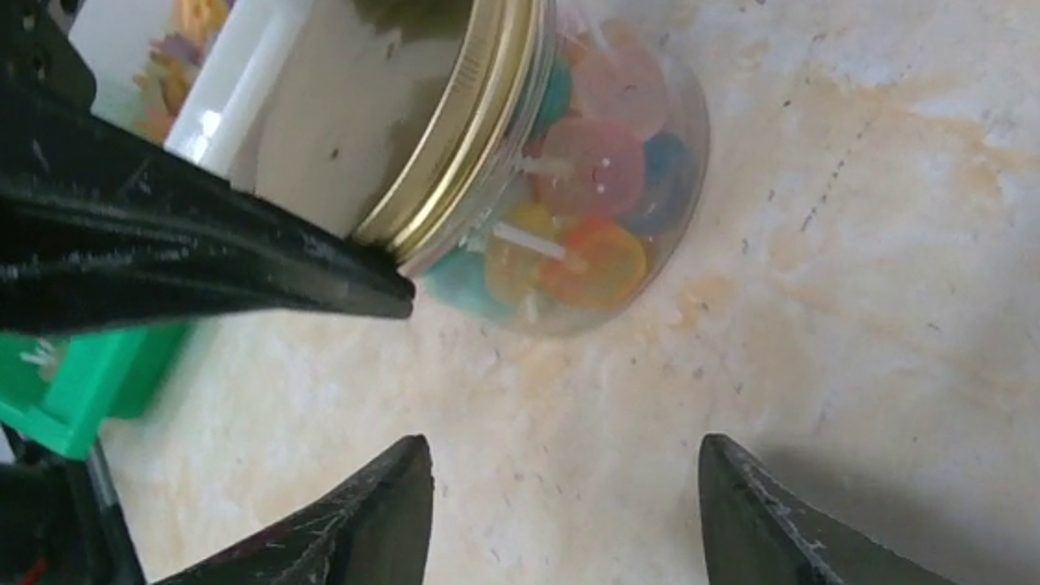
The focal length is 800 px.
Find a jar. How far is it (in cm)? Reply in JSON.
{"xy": [504, 160], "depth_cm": 14.5}
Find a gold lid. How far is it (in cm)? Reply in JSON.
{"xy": [400, 80], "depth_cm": 14.9}
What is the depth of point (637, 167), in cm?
16.7
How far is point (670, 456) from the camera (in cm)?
16.7
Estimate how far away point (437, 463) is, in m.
0.222
